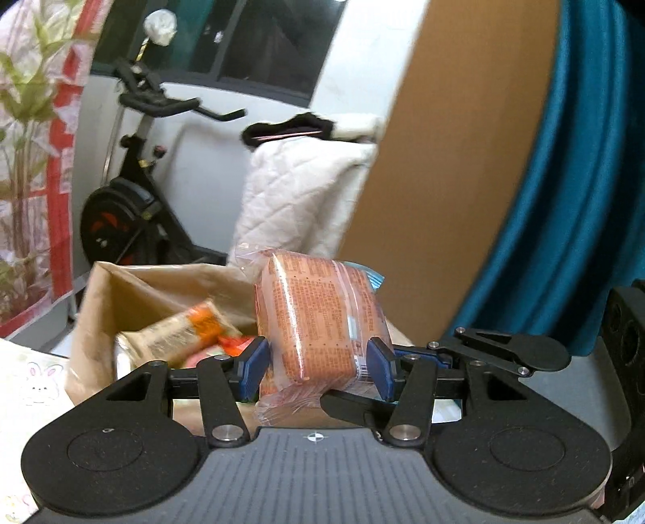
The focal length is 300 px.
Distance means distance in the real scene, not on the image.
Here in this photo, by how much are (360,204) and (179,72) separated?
134.8 cm

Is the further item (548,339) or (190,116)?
(190,116)

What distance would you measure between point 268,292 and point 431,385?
10.3 centimetres

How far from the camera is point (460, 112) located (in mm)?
510

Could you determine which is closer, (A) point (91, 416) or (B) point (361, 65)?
(A) point (91, 416)

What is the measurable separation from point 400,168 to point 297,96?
2.864 ft

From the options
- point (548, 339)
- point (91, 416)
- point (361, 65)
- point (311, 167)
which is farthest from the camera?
point (361, 65)

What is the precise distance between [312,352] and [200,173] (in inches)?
52.43

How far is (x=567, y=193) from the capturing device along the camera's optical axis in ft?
1.552

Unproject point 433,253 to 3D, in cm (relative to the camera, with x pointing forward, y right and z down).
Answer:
(64.0, 24.6, -3.8)

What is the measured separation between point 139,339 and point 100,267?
88 mm

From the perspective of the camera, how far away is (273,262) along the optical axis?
165 millimetres

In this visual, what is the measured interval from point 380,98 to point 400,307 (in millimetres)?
849

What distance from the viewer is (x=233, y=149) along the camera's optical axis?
1.190 metres

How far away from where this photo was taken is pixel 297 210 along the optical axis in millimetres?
753

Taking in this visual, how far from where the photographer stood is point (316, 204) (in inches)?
30.02

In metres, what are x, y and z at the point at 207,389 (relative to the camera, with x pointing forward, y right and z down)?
(0.078, -0.033, 0.034)

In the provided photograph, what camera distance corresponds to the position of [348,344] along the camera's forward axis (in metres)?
0.152

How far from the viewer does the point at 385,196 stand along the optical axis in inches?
23.53

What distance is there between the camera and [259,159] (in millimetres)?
839

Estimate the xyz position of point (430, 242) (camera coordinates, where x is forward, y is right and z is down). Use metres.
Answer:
(0.630, 0.235, -0.063)

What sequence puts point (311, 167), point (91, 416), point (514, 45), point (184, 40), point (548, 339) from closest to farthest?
point (91, 416)
point (548, 339)
point (514, 45)
point (311, 167)
point (184, 40)

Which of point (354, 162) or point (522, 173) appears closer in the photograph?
point (522, 173)
